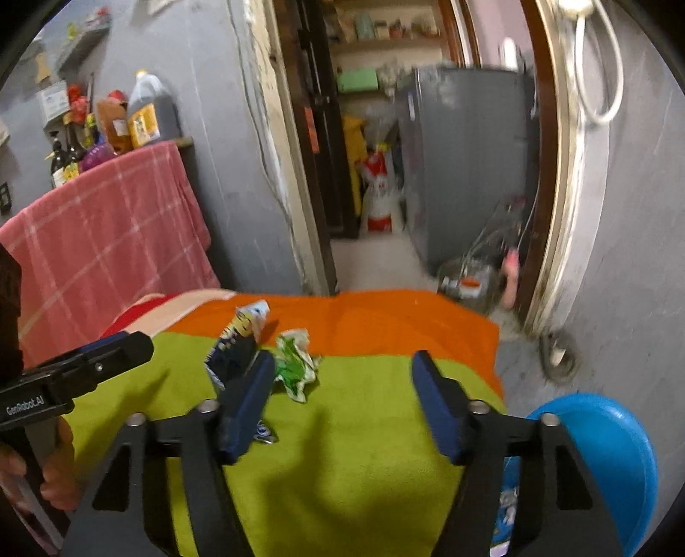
[request] Which is closest to the camera between the surface at 276,408 and the surface at 442,456?
[A] the surface at 276,408
[B] the surface at 442,456
[reply] [B] the surface at 442,456
[request] distance the surface at 219,417 and the surface at 515,447
[A] 9.6 centimeters
[B] 16.5 centimeters
[reply] [A] 9.6 centimeters
[request] Give me the range from the camera to the surface at 533,146.
[A] 108.5 centimeters
[B] 173.5 centimeters
[C] 67.9 centimeters
[D] 42.4 centimeters
[reply] [C] 67.9 centimeters
